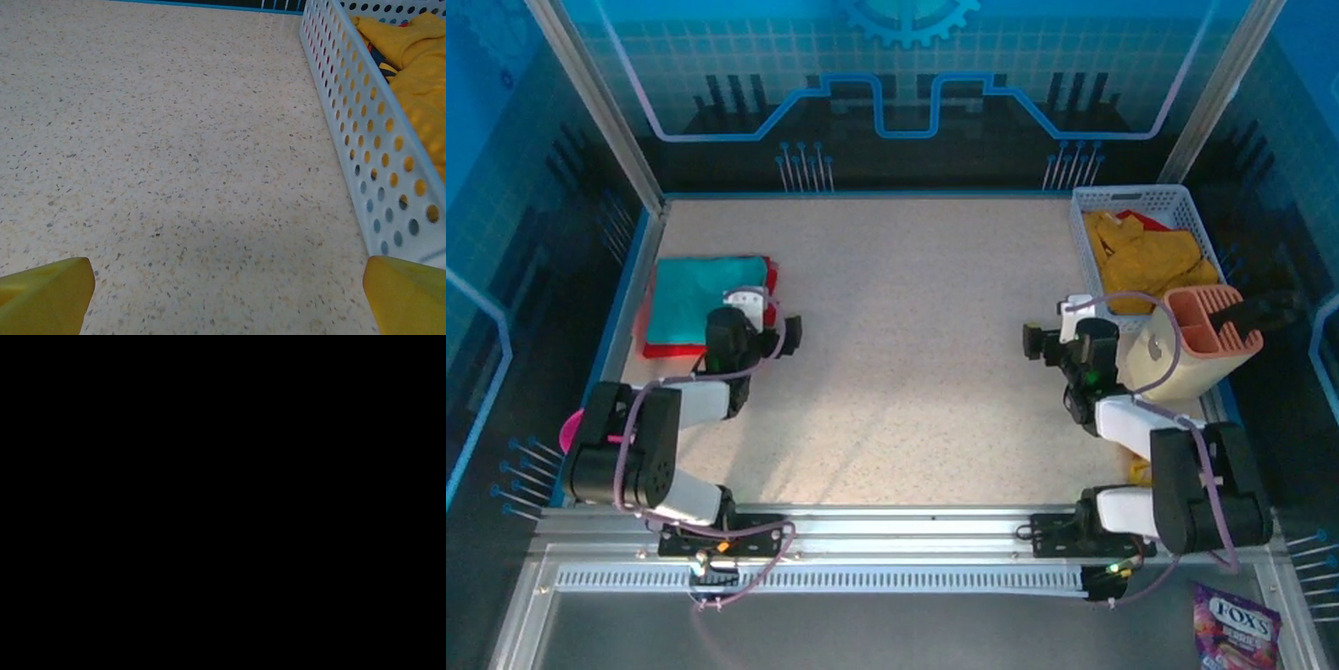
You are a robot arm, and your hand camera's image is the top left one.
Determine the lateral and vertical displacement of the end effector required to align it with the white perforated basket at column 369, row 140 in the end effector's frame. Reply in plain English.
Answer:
Roughly 4 inches to the right and 0 inches up.
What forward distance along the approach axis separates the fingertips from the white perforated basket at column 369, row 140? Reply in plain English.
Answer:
4 inches or so.
